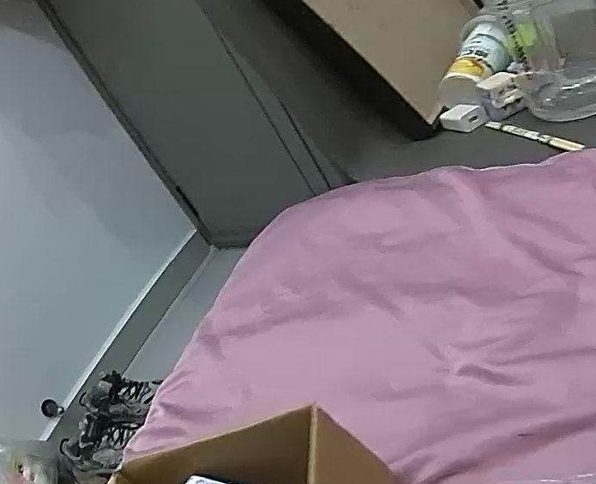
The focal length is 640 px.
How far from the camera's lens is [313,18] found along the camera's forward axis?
0.713 meters

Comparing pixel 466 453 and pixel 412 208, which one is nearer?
pixel 466 453

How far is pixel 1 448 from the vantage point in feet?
3.760

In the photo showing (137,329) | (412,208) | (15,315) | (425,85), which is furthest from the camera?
(137,329)

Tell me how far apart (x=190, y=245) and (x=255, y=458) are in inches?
57.10

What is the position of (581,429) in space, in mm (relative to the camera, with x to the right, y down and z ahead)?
(158, 101, 321)

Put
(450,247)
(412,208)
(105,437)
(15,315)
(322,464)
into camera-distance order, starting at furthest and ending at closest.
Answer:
1. (15,315)
2. (105,437)
3. (412,208)
4. (450,247)
5. (322,464)

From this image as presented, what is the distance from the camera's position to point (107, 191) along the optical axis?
1.588 meters

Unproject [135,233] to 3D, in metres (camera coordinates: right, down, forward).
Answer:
(-0.426, -0.030, 1.649)

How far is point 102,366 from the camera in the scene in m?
1.513

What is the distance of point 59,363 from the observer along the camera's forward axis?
1450 mm

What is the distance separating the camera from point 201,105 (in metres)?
1.464

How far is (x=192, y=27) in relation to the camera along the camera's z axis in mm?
1303

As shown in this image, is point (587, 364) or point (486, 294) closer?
point (587, 364)

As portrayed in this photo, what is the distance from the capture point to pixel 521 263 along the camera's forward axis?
1.473 feet

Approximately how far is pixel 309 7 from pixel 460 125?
0.223 metres

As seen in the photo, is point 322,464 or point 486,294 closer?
point 322,464

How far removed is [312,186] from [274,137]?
146 mm

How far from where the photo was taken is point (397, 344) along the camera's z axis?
45.4 cm

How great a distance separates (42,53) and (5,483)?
1.009 m

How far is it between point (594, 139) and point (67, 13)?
50.94 inches

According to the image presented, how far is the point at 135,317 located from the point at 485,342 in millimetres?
1321

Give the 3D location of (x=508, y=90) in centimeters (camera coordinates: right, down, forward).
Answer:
(23.2, -17.9, 69.1)
